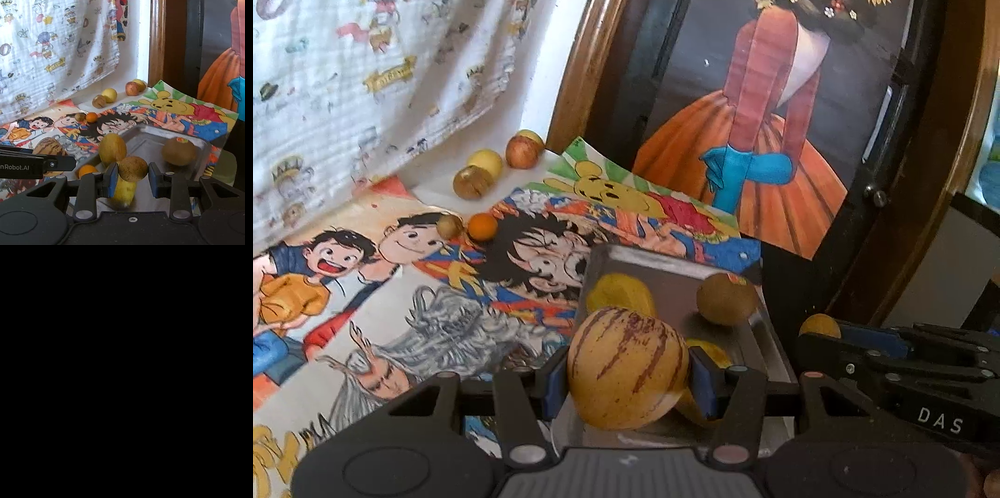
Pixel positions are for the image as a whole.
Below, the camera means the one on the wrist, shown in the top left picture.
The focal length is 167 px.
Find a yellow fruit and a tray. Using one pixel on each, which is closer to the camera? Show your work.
Yellow fruit: at (112, 150), depth ≈ 28.4 cm
Tray: at (153, 131), depth ≈ 41.7 cm
Comparison: 28.4 < 41.7
Closer to the camera: yellow fruit
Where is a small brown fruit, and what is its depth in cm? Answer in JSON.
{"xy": [133, 168], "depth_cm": 13.0}
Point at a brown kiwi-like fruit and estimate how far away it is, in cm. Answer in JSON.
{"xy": [179, 151], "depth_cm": 28.5}
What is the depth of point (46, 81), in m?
0.44
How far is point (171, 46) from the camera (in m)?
0.69
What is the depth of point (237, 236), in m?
0.04
